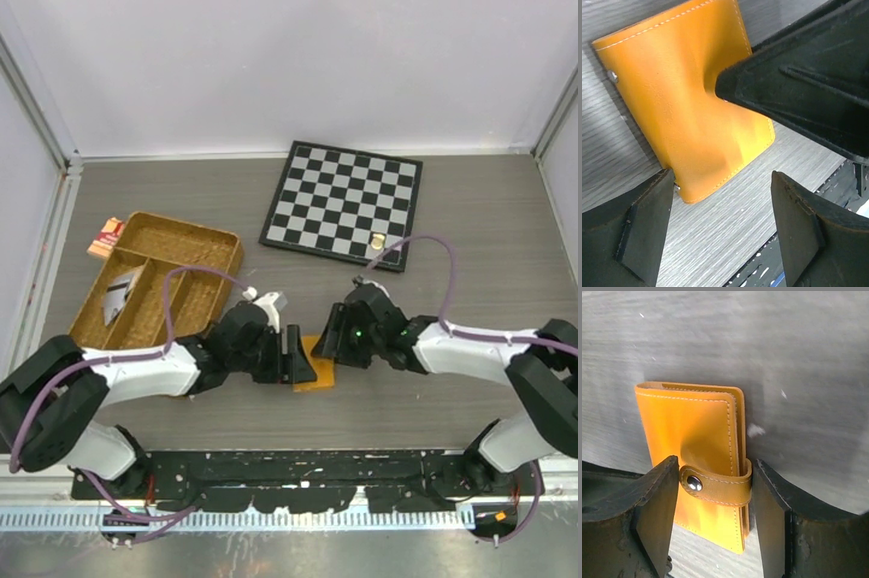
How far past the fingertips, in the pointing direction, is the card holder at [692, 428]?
Approx. 0.4 in
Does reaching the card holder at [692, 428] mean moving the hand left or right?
Left
